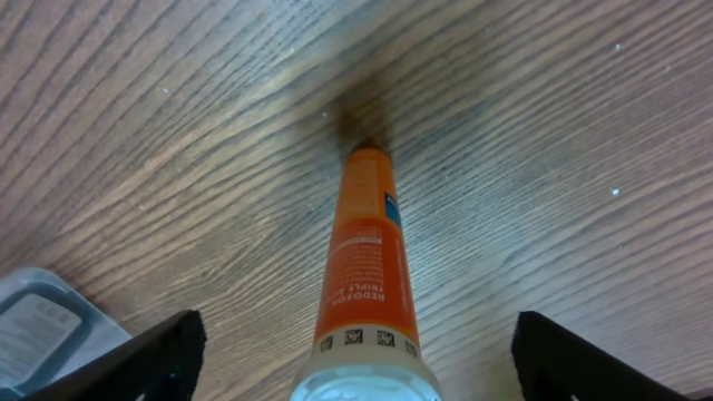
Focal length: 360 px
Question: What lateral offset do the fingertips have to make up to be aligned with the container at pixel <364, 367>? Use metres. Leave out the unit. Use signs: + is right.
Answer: +0.003

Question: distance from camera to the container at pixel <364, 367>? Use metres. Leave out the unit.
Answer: 0.070

